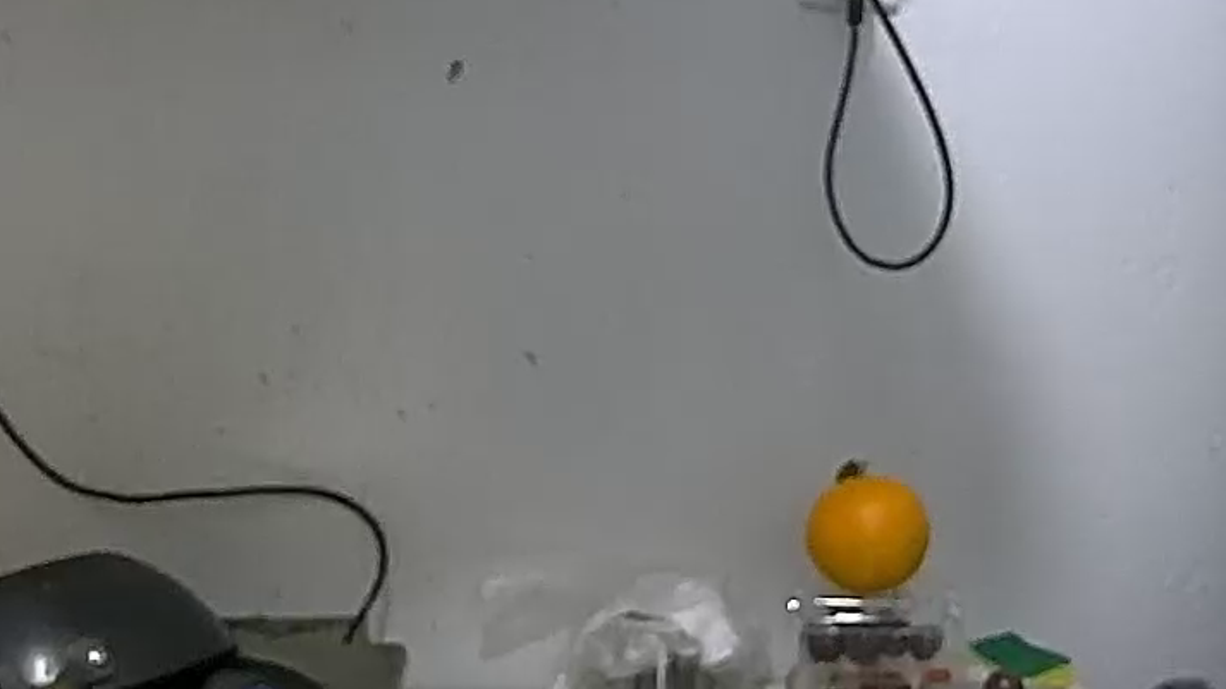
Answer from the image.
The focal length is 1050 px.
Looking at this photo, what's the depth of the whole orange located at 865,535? About 76.2 cm from the camera.
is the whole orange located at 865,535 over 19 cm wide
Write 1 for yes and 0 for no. 0
